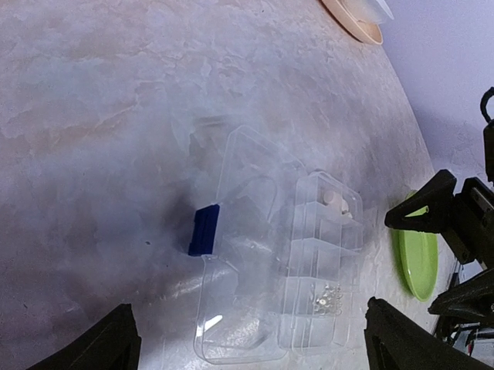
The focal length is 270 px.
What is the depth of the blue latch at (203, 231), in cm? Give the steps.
Actual size ≈ 2.6 cm
Opposite edges: (199, 256), (208, 206)
Size in the image = √((208 - 199)² + (256 - 206)²) = 51 px
Depth = focal length · actual size / size in the image = 270 · 2.6 / 51 = 13.8 cm
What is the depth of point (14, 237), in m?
0.087
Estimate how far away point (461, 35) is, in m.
0.419
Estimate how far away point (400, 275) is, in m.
0.282
